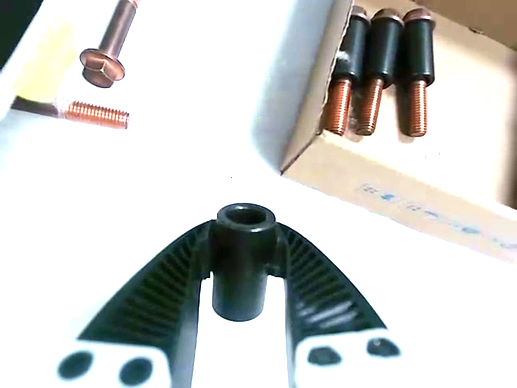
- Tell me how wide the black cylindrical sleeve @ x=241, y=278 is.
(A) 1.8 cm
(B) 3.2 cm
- (A)
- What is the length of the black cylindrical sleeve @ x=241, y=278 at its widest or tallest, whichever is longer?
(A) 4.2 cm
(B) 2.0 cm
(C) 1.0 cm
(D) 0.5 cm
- (A)
